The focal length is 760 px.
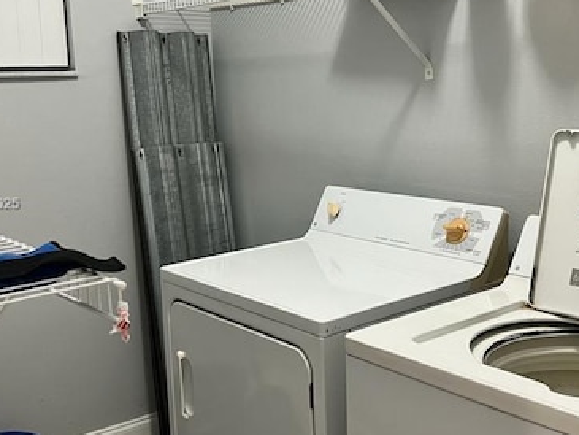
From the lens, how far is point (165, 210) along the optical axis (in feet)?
9.28

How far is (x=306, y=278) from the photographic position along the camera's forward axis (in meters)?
1.95

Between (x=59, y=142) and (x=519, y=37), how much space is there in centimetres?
160

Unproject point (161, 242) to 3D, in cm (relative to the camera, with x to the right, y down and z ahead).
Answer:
(-47, 9, 281)

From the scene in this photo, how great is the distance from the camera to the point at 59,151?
106 inches

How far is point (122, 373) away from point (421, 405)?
5.85ft

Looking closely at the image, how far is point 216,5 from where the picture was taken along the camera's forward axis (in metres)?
2.92

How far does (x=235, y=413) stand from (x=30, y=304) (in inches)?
43.3

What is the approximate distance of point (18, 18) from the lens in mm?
2562

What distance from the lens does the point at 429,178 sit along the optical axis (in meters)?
2.23

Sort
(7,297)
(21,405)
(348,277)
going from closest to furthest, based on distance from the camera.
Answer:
(7,297), (348,277), (21,405)

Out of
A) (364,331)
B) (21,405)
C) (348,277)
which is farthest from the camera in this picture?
(21,405)

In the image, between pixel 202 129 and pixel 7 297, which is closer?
pixel 7 297

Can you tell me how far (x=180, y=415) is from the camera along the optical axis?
2116 millimetres

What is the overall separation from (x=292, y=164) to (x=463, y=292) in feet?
3.39

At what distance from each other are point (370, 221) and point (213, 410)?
72cm

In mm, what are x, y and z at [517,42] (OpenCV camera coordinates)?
(596, -457, 1942)

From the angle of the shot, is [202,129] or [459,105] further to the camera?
[202,129]

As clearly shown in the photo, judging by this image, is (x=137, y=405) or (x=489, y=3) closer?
(x=489, y=3)

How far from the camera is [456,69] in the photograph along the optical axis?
2108mm

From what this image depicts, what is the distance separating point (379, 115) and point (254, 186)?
29.1 inches

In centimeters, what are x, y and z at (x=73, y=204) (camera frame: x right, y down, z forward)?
(-77, -5, 273)

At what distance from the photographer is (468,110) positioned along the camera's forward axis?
2.09 metres
